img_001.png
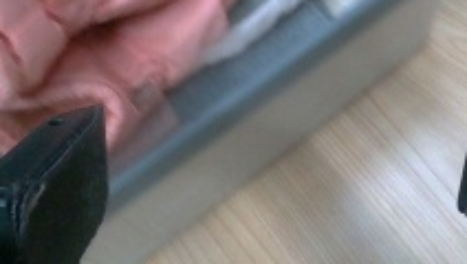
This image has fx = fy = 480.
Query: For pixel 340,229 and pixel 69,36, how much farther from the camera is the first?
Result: 3.2 centimeters.
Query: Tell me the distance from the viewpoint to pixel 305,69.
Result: 18.4 centimeters.
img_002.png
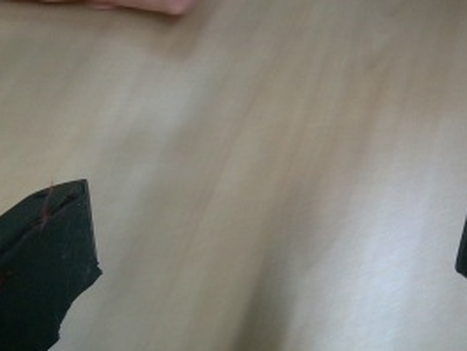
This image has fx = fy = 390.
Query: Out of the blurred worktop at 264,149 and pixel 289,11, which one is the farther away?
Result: Pixel 289,11.
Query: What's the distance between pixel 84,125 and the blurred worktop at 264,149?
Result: 9.9 centimeters.
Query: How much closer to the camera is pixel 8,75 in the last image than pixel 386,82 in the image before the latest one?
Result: 3.9 centimeters.
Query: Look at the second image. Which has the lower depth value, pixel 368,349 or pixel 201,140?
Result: Pixel 368,349.
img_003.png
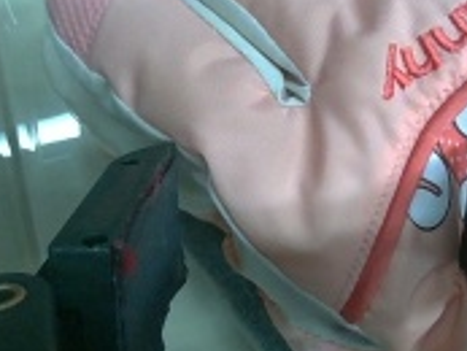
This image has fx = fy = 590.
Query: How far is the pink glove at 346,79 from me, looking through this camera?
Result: 8.5 centimeters.
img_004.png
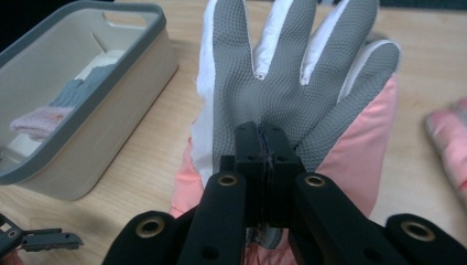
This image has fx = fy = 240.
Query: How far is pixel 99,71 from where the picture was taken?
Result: 36.9 centimeters.
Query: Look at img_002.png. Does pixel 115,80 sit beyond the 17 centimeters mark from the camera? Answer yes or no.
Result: Yes.
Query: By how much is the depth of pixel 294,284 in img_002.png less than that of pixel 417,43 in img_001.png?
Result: 7.8 centimeters.
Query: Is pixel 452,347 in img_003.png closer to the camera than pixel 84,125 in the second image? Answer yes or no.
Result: Yes.
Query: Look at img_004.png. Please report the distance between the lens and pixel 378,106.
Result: 10.8 centimeters.
